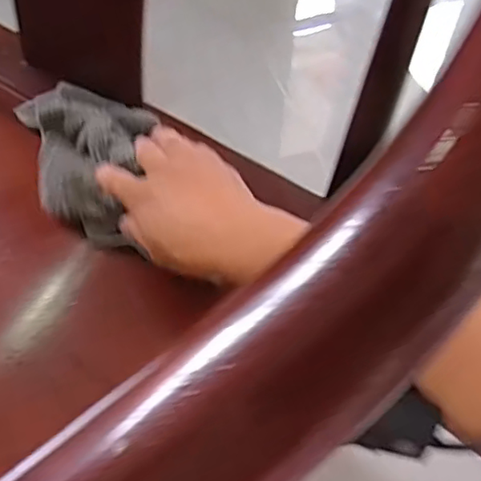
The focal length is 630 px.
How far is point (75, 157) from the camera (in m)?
0.469
